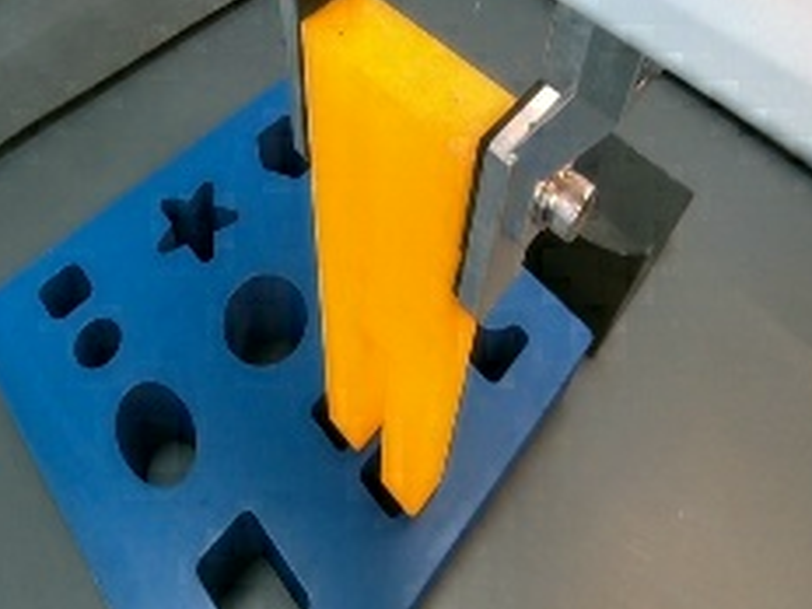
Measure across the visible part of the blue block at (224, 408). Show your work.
Actual size ≈ 23.0 cm
Endpoints: (38, 264), (436, 573)
Apparent size = sqrt((436 - 38)^2 + (573 - 264)^2) = 504 px
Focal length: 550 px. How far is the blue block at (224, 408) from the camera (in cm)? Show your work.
Depth = focal length * actual size / apparent size = 550 * 23.0 / 504 = 25.1 cm
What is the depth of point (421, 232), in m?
0.13
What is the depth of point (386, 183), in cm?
12.8
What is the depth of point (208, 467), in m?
0.24
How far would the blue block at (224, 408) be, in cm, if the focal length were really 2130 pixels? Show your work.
Depth = focal length * actual size / apparent size = 2130 * 23.0 / 504 = 97.2 cm
